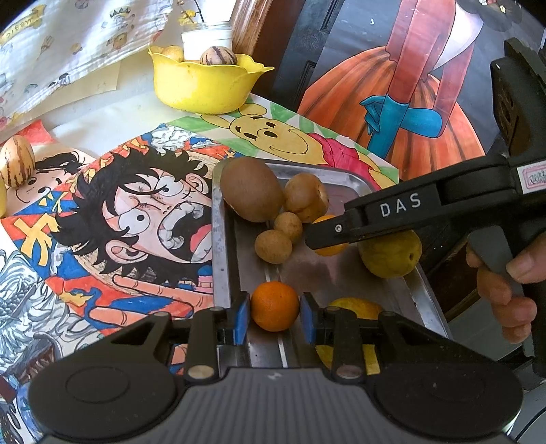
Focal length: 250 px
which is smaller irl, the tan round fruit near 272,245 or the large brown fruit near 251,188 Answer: the tan round fruit
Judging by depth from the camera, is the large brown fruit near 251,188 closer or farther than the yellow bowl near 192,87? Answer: closer
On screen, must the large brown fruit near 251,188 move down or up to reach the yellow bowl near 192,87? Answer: up
